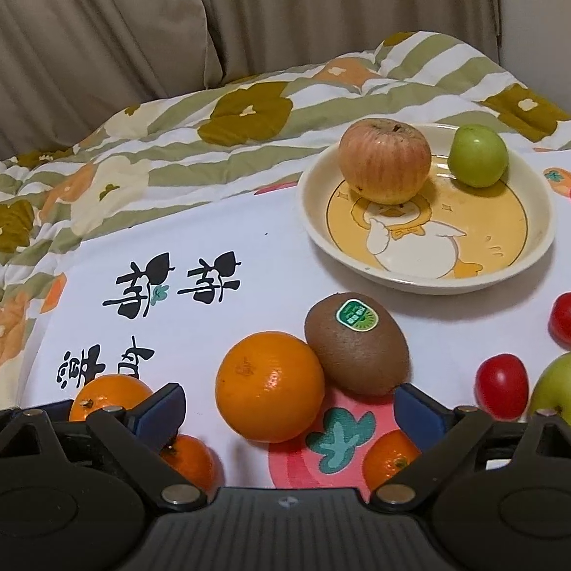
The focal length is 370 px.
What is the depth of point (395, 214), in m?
0.27
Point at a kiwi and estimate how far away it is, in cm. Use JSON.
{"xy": [359, 343], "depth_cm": 18.1}
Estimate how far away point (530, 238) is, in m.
0.22
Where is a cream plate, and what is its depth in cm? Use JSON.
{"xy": [454, 239], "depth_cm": 24.4}
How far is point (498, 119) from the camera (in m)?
0.62
